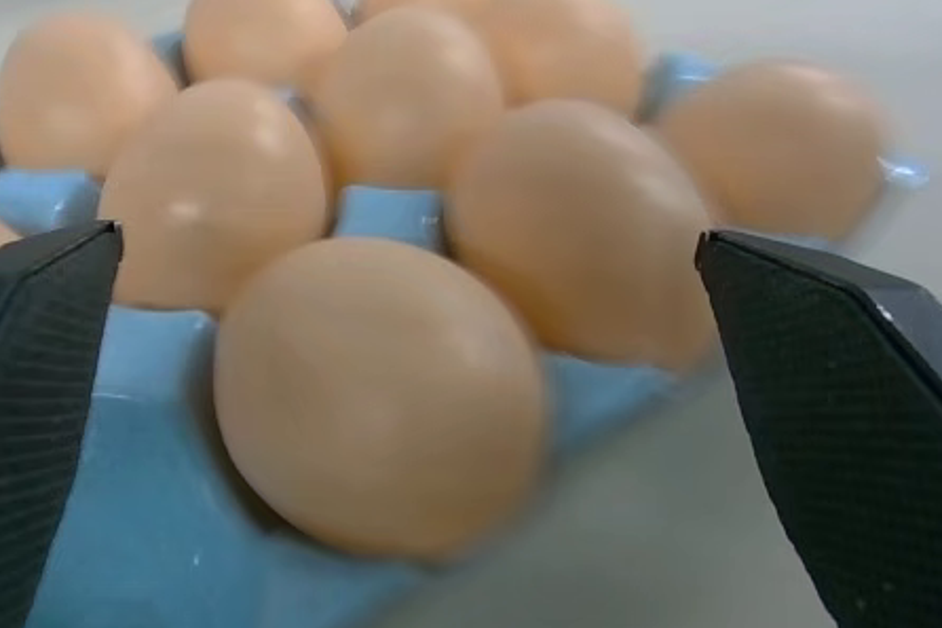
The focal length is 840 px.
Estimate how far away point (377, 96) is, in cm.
17.3
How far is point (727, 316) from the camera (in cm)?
9.5
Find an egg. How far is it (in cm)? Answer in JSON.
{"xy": [381, 394], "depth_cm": 10.5}
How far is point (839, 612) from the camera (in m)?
0.072
